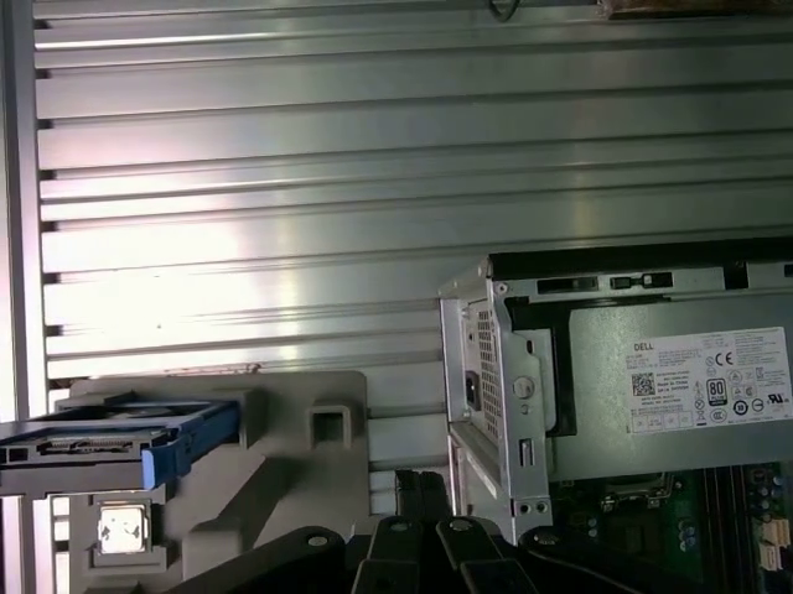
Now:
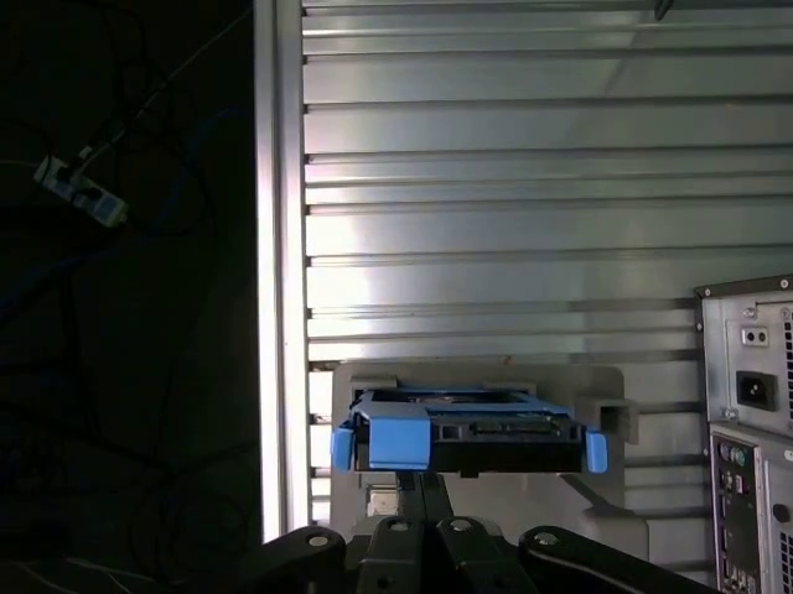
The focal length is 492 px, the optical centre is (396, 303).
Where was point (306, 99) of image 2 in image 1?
[41, 114]
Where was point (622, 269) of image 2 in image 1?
[366, 272]
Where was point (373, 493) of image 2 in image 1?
[104, 510]
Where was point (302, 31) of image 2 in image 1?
[35, 44]
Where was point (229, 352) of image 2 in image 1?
hidden
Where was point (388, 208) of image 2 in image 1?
[135, 221]
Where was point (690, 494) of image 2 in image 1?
hidden
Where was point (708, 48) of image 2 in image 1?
[449, 48]
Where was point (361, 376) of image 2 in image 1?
[96, 392]
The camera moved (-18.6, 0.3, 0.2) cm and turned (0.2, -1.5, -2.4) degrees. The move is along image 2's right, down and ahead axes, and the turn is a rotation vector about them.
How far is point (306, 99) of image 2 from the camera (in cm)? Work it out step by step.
Same point in image 1: (41, 114)
Lens distortion: small
With the camera's turn undone = (41, 114) rotated by (-0.2, 1.5, 2.4) degrees = (69, 105)
Disparity in x = 69 − 306 = -237 px
Pixels from centre = 69 − 396 = -327 px
Depth = (focal length × move right − pixels from centre × move ahead) ÷ disparity = (492 × (-18.6) − (-327) × 0.2) ÷ (-237) = (-9151.2 − (-65.4)) ÷ (-237) = -9085.8 ÷ (-237) = 38.3 cm
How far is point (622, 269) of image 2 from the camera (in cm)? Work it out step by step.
Same point in image 1: (366, 272)
Lens distortion: small
With the camera's turn undone = (366, 272) rotated by (-0.2, 1.5, 2.4) degrees = (380, 273)
Disparity in x = 380 − 622 = -242 px
Pixels from centre = 380 − 396 = -16 px
Depth = (focal length × move right − pixels from centre × move ahead) ÷ disparity = (492 × (-18.6) − (-16) × 0.2) ÷ (-242) = (-9151.2 − (-3.2)) ÷ (-242) = -9148 ÷ (-242) = 37.8 cm
